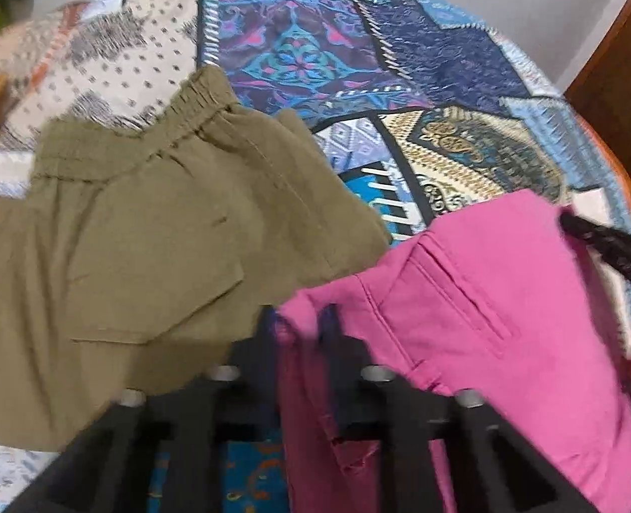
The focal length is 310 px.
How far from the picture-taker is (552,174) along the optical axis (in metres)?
0.222

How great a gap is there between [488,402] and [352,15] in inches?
16.15

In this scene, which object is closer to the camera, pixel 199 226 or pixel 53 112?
pixel 199 226

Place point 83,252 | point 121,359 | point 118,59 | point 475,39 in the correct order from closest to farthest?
point 121,359
point 83,252
point 118,59
point 475,39

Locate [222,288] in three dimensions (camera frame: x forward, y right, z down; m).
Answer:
(0.140, -0.043, 0.015)

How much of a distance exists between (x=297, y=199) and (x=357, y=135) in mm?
64

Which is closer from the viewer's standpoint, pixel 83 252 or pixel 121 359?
pixel 121 359

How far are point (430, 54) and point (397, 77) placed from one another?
0.086 m

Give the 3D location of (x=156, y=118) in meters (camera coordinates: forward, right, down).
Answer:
(0.192, -0.119, -0.102)

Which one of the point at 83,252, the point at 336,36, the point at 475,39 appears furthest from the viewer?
the point at 475,39

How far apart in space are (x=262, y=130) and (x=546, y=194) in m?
0.223

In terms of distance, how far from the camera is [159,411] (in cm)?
6.4

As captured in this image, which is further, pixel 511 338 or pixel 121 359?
pixel 121 359

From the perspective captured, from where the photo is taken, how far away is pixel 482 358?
0.352 ft

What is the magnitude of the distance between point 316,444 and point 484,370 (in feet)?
0.234

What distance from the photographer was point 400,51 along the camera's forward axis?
300 mm

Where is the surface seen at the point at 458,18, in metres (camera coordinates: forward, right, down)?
(0.335, 0.233, -0.367)

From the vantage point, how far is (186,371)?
0.127 meters

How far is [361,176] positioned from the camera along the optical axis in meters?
0.160

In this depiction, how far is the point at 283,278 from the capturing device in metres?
0.132

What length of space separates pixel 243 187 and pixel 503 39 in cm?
48.8

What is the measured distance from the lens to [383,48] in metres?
0.296

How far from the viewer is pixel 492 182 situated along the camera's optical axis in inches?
5.86
